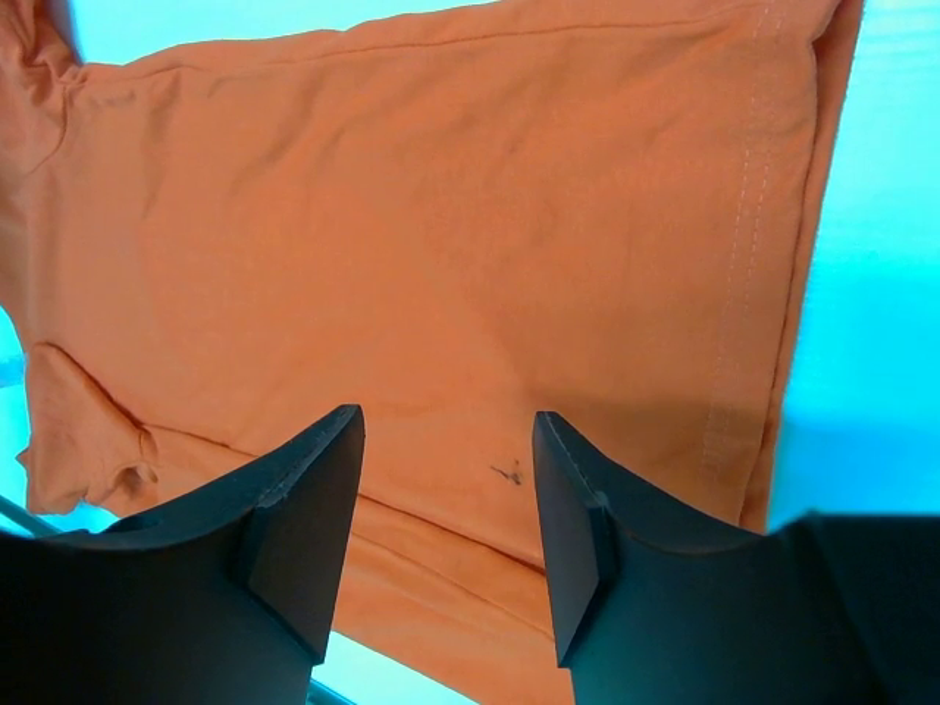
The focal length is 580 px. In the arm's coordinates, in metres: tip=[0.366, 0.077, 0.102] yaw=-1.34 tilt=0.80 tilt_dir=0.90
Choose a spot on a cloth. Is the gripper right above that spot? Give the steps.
Cloth: at (467, 219)
Going straight down, the gripper lands at: (580, 348)
Error right in the image ≈ -0.052 m
Error up in the image ≈ 0.047 m
Image right, in the arm's axes = (cos(yaw), sin(yaw)) = (cos(-1.34), sin(-1.34)) = (0.229, -0.973)
Image up, in the arm's axes = (-sin(yaw), cos(yaw)) = (0.973, 0.229)
Move = error right × image right + error up × image up = -0.052 × (0.229, -0.973) + 0.047 × (0.973, 0.229) = (0.034, 0.061) m
Goal = tip + move = (0.366, 0.077) + (0.034, 0.061) = (0.400, 0.138) m
Length of the move = √(0.034² + 0.061²) = 0.070 m
Lined up (within 0.02 m)? 0.070 ≥ 0.02, so no
